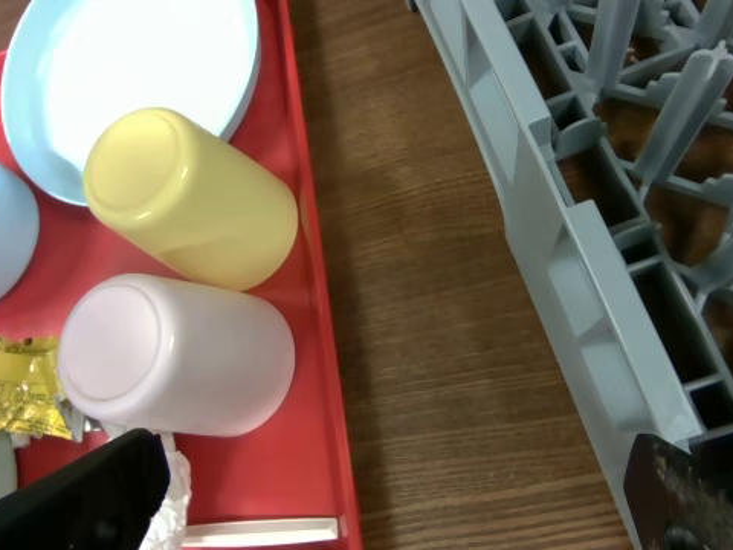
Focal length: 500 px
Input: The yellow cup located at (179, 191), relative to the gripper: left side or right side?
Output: Left
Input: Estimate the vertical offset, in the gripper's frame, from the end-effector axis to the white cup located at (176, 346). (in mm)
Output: Down: 28 millimeters
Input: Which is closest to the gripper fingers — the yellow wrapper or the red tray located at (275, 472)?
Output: The red tray
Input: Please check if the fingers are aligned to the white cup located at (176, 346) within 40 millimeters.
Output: No
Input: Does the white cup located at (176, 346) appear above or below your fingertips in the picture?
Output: Above
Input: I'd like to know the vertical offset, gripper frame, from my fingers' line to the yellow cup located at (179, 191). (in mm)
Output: Up: 19 millimeters
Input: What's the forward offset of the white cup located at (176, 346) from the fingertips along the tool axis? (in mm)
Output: About 81 millimeters
